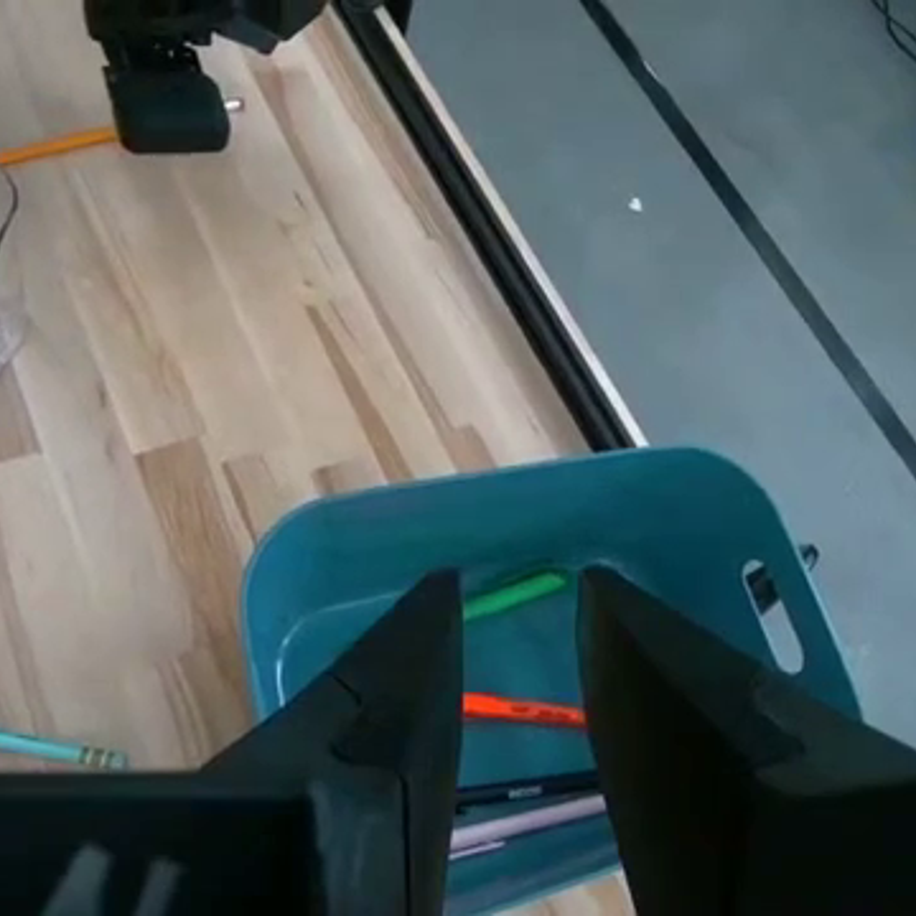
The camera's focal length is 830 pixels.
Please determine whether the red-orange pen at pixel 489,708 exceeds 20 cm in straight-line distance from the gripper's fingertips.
Yes.
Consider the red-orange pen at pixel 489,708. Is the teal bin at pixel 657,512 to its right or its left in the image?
Right.
